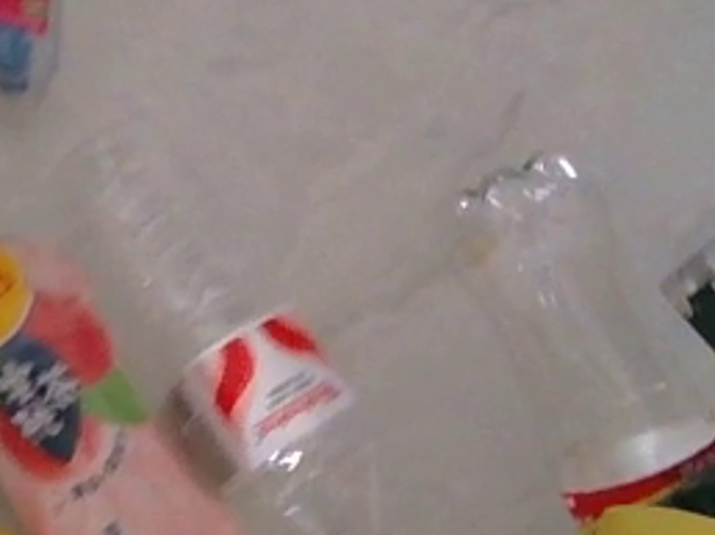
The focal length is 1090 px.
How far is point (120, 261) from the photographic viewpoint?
1.635 ft

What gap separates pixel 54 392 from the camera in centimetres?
39.7

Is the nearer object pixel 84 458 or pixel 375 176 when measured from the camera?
pixel 84 458

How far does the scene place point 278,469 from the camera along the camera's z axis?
0.43 meters

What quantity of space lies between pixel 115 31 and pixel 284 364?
0.22 m

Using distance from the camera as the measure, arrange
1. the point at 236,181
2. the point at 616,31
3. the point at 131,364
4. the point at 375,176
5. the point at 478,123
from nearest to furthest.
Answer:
the point at 131,364, the point at 236,181, the point at 375,176, the point at 478,123, the point at 616,31

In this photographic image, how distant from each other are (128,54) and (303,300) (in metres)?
0.16

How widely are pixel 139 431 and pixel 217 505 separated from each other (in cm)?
4.1

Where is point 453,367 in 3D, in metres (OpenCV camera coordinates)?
(0.045, 0.047, 0.548)

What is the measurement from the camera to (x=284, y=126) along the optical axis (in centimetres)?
57.2

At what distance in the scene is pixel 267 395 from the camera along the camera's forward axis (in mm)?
431

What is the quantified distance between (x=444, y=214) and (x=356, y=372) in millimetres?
111

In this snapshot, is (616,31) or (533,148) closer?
(533,148)

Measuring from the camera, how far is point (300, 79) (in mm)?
590

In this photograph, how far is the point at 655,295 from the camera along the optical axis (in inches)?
24.37

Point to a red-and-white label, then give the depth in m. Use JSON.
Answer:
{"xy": [270, 403], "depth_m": 0.430}

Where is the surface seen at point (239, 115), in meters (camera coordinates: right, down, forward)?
(-0.062, -0.080, 0.563)

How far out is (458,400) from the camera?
0.54 meters

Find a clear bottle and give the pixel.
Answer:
(561,289)
